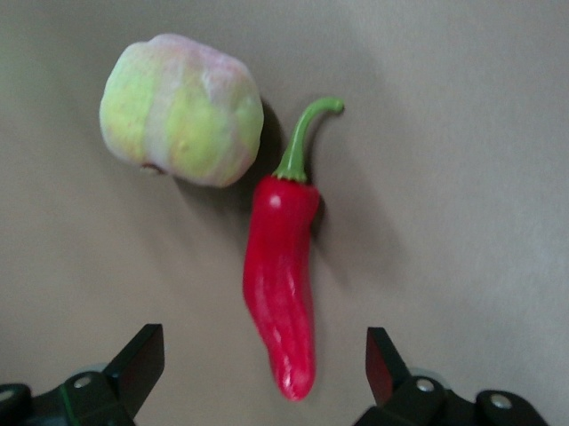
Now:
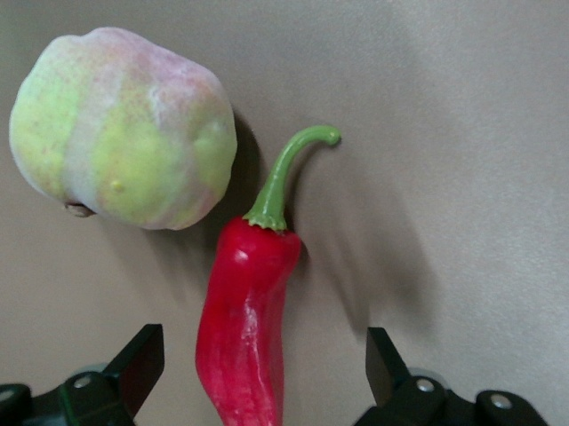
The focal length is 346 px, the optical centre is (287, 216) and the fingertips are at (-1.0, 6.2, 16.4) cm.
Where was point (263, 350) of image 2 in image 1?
[296, 278]
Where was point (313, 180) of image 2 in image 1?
[325, 143]
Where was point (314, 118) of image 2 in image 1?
[322, 93]
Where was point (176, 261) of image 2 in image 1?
[216, 224]
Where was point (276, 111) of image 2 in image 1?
[291, 91]
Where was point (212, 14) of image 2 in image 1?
[235, 20]
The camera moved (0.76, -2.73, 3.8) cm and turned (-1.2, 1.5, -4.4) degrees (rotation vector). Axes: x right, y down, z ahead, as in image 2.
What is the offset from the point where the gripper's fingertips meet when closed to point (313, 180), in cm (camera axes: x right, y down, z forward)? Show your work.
Same point in image 1: (325, 143)
Lens distortion: small
With the camera's turn undone = (325, 143) rotated by (1.2, -1.5, 4.4) degrees = (322, 138)
Disparity in y = 138 − 180 = -42 px
Pixels from centre = 138 − 216 = -78 px
Depth = (focal length × move down − pixels from centre × move ahead) / disparity = (346 × (-2.73) − (-78) × 3.8) / (-42) = (-944.58 − (-296.4)) / (-42) = -648.18 / (-42) = 15.4 cm
Right of the camera = (x − centre x) × depth / focal length = (313 − 287) × 15.4 / 346 = 1.2 cm
Down from the camera = (y − centre y) × depth / focal length = (180 − 216) × 15.4 / 346 = -1.6 cm
Offset = (right, down, depth) − fingertips = (1.2, -1.6, 15.4) − (-1.0, 6.2, 16.4) = (2.2, -7.8, -1.0) cm
Between the fingers? no
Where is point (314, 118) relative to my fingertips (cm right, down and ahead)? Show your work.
Same point in image 1: (322, 93)
Lens distortion: small
With the camera's turn undone = (322, 93) rotated by (1.2, -1.5, 4.4) degrees = (323, 88)
Disparity in y = 88 − 118 = -30 px
Pixels from centre = 88 − 216 = -128 px
Depth = (focal length × move down − pixels from centre × move ahead) / disparity = (346 × (-2.73) − (-128) × 3.8) / (-30) = (-944.58 − (-486.4)) / (-30) = -458.18 / (-30) = 15.3 cm
Right of the camera = (x − centre x) × depth / focal length = (314 − 287) × 15.3 / 346 = 1.2 cm
Down from the camera = (y − centre y) × depth / focal length = (118 − 216) × 15.3 / 346 = -4.3 cm
Offset = (right, down, depth) − fingertips = (1.2, -4.3, 15.3) − (-1.0, 6.2, 16.4) = (2.2, -10.5, -1.1) cm
Between the fingers? no
